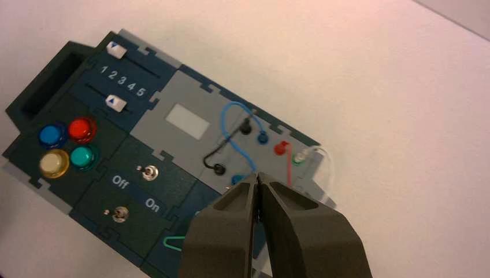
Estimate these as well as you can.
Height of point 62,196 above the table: 8.5 cm
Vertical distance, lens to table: 36.3 cm
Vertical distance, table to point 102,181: 8.5 cm
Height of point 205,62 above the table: 0.0 cm
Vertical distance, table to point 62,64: 8.7 cm
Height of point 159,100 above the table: 8.5 cm
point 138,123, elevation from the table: 8.6 cm
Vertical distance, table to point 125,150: 8.6 cm
